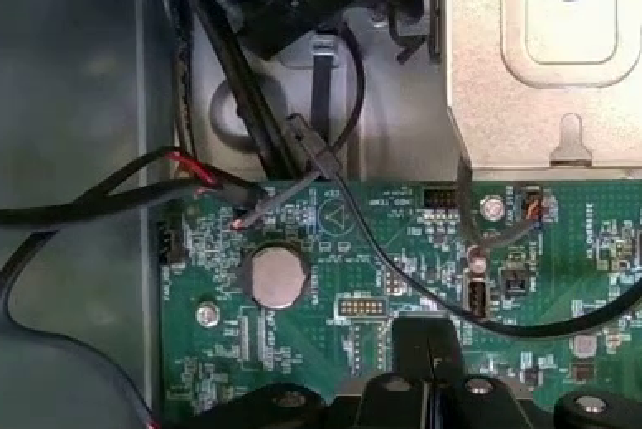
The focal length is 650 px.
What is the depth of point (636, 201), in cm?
20.7
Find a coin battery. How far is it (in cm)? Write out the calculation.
Position in the image: (278, 274)
Edges: (250, 298), (300, 248)
Span in the image = sqrt((300 - 250)^2 + (298 - 248)^2) = 71 px
Physical span: about 2.3 cm
Distance = focal length * physical span / span in the image = 650 * 2.3 / 71 = 21.1 cm
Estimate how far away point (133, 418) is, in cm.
20.4
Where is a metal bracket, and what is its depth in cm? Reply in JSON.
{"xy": [565, 4], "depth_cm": 12.6}
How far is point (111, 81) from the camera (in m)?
0.20
